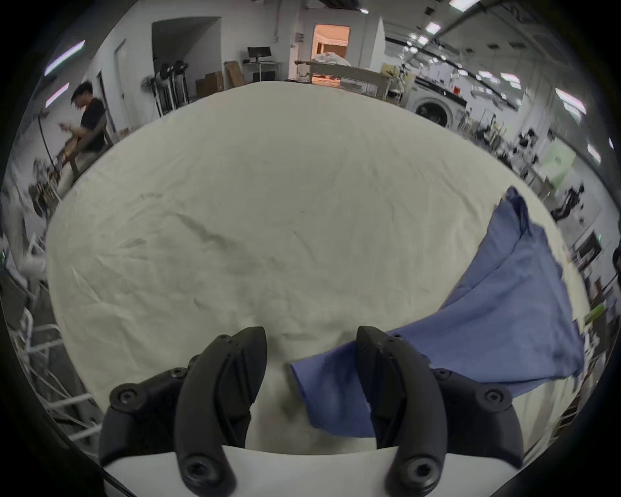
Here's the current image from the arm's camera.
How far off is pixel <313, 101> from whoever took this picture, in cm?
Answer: 42.3 cm
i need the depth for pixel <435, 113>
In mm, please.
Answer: 1250 mm
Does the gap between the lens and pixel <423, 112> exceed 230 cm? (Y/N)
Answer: N
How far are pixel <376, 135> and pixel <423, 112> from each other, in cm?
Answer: 183.2 cm
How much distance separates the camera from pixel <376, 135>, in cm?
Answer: 30.8 cm
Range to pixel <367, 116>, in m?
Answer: 0.394 m
